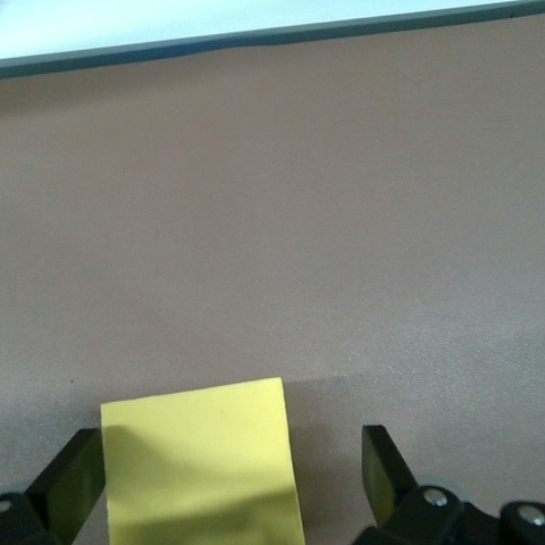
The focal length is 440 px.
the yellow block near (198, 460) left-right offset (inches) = left: 0.4
